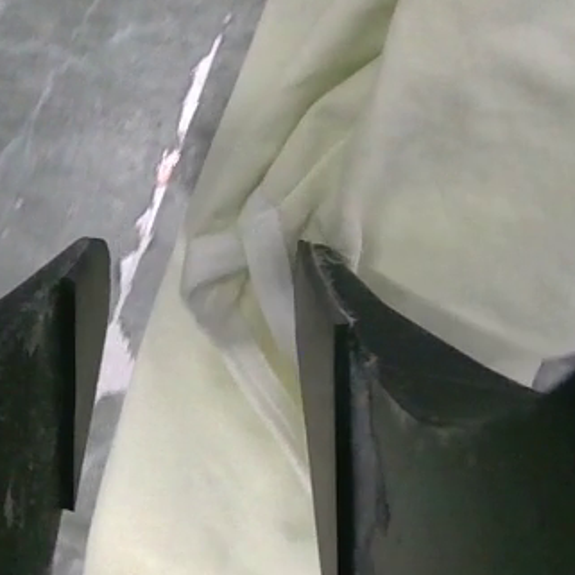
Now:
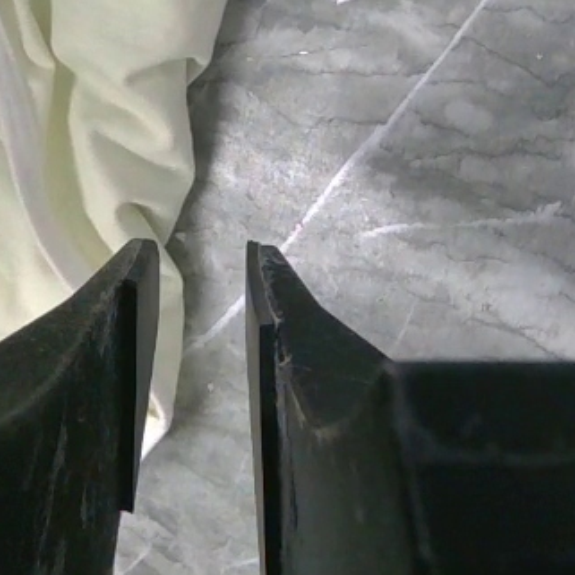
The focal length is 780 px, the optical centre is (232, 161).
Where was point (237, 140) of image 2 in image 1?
out of view
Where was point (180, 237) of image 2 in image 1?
hidden
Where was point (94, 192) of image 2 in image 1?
hidden
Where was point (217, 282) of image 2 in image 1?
hidden
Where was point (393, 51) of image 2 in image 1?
out of view
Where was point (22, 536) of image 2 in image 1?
on the gripper
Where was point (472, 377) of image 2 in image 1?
on the gripper
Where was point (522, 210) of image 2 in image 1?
out of view
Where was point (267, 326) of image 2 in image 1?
on the gripper
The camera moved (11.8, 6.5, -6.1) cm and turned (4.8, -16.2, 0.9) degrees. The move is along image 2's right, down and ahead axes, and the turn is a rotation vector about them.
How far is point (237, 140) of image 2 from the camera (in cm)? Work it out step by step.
Same point in image 1: out of view, so can't triangulate
Depth by eye ≈ 19.6 cm
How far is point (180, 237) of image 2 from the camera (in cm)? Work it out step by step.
Same point in image 1: hidden, so can't triangulate
Depth by eye ≈ 21.2 cm
